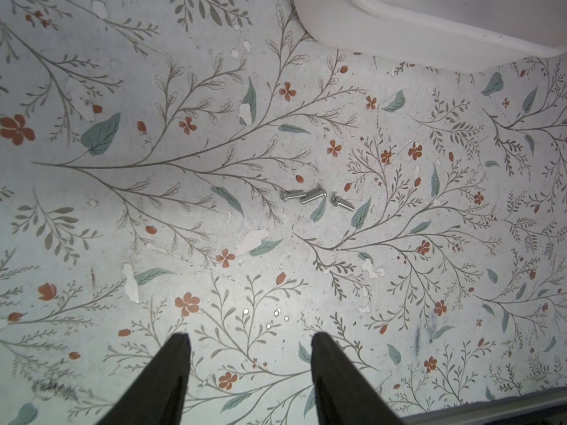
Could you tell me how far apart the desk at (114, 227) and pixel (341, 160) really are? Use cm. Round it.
19cm
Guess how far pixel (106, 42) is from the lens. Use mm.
146mm
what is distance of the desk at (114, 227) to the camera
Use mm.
160mm
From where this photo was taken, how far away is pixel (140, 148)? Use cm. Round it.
16cm
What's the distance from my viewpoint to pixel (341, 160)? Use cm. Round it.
22cm
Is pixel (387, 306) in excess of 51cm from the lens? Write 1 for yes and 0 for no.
0
